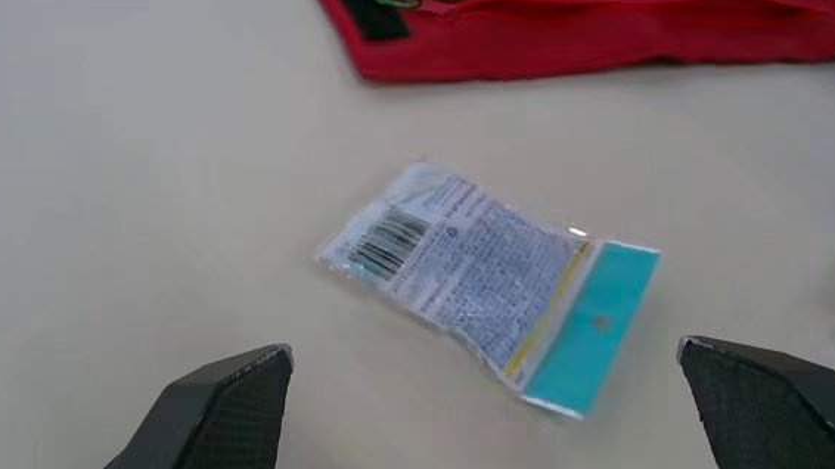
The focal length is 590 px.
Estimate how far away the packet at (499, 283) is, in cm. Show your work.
Actual span ≈ 9.2 cm
Edge pixels: (353, 217), (620, 339)
Span in pixels = √((620 − 353)² + (339 − 217)²) = 294 px
Depth = focal length × actual span ÷ span in pixels = 590 × 9.2 ÷ 294 = 18.5 cm
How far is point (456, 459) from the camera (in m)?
0.151
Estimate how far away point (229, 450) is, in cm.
7.4
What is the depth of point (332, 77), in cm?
24.3
